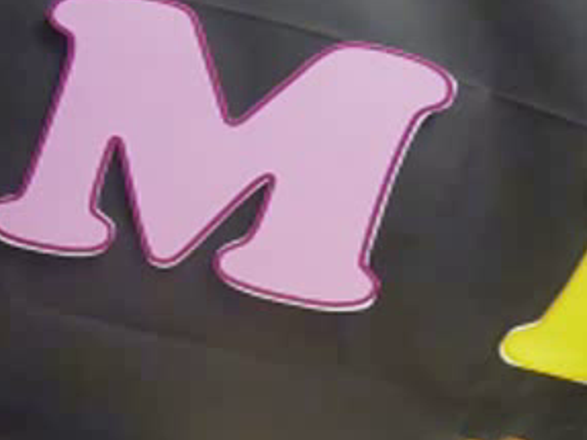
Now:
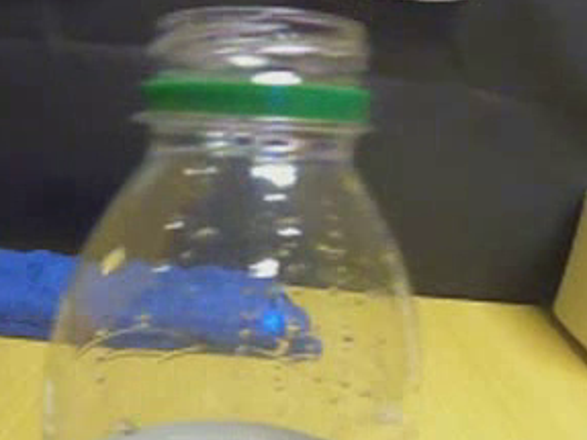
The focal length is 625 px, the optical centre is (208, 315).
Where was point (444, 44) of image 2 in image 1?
[334, 341]
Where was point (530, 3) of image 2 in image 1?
[417, 311]
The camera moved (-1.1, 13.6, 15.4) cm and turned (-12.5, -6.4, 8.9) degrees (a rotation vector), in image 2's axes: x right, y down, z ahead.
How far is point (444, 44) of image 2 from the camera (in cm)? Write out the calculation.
Same point in image 1: (334, 341)
Lens distortion: too large to triangulate
Depth: about 45.3 cm
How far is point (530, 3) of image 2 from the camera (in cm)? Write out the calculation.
Same point in image 1: (417, 311)
Lens distortion: too large to triangulate
Depth: about 41.4 cm
